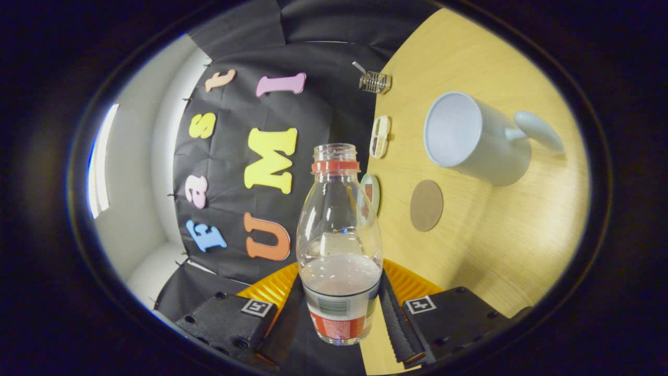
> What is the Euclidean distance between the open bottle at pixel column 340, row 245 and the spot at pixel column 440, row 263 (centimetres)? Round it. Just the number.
18
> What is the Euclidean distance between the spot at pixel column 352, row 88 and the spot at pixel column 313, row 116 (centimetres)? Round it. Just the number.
26
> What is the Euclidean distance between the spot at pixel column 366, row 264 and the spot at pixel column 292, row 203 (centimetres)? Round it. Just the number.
77
